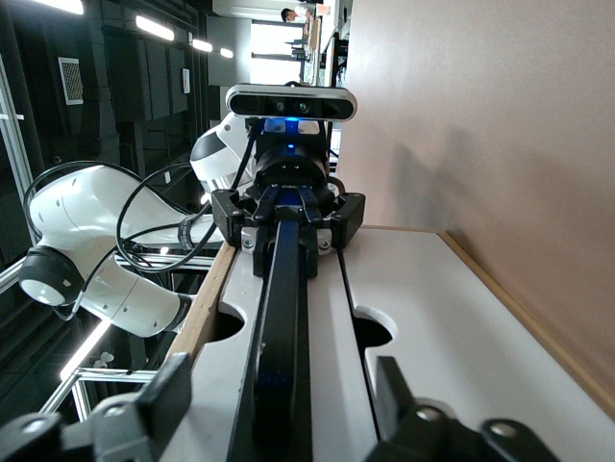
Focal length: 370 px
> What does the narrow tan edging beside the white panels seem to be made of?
It looks like it is made of wood.
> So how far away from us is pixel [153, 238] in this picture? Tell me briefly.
49.1 cm or so.
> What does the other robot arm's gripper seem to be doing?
gripping a white drawer or cabinet front
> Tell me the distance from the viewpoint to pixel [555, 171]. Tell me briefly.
Somewhere near 21.7 cm.
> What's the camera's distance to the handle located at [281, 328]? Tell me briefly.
14.5 cm from the camera.
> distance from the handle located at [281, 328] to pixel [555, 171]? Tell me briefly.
Straight line: 18.7 cm.
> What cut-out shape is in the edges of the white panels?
a rounded, half-circle notch
